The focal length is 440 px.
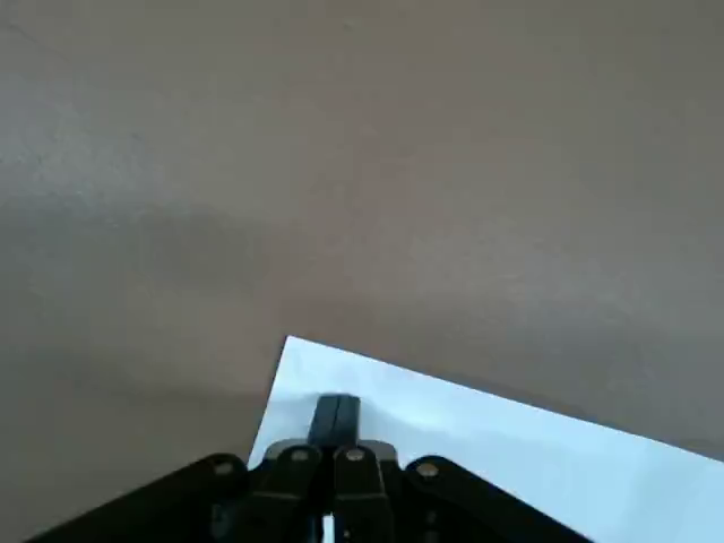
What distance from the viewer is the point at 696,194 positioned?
171 millimetres

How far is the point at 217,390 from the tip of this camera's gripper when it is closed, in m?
0.04

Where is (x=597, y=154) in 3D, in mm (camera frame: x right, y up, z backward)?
(90, 47, -167)

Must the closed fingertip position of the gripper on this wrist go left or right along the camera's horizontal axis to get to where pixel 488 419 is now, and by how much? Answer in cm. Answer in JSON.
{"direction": "right", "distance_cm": 5.5}

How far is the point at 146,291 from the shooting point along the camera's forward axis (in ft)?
0.50

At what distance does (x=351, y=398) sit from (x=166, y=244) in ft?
0.27

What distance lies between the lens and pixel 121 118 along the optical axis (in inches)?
5.92

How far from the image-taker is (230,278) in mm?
155

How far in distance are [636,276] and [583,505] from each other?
0.298 ft

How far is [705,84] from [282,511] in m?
0.21

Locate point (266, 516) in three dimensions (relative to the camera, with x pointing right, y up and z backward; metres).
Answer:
(-0.018, -0.043, -0.079)

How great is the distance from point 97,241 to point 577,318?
0.581 ft

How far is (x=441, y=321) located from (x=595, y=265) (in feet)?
0.21

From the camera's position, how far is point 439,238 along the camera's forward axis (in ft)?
0.53

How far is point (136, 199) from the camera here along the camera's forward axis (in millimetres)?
152

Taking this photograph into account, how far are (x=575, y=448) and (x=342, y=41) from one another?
0.575 feet

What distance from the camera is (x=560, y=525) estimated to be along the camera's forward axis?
84 mm

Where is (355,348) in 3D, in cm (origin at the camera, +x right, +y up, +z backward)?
(-0.3, -2.6, -16.0)

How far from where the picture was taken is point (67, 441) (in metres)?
0.15

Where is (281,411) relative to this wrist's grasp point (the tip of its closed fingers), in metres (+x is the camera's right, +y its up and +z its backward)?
(-0.021, 0.003, -0.001)

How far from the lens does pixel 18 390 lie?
149 mm

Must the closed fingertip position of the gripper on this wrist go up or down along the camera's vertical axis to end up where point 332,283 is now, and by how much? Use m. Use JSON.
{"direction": "up", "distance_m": 0.049}
